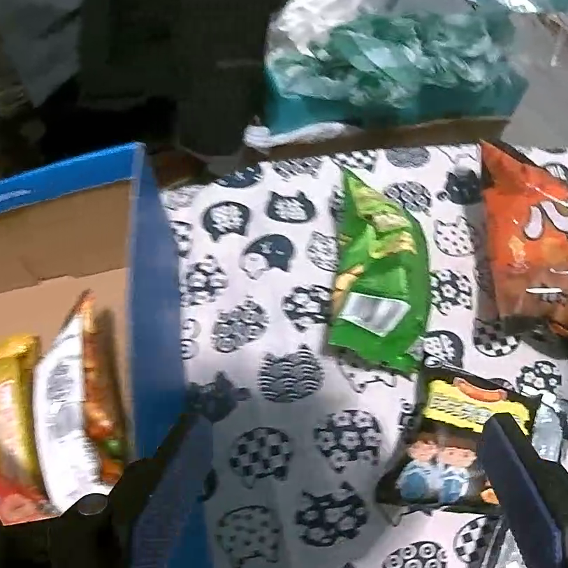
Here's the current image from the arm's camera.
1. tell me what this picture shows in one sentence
a gripper's view of several colorful snack packs, some lying on a patterned cloth and some inside an open blue box on the left.
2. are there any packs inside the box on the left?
yes, there are packs inside it.
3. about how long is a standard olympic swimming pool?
an olympic swimming pool is 50 meters long.
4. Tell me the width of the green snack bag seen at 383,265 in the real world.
60 mm
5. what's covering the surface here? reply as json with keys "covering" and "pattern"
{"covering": "cloth", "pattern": "black and white cats"}
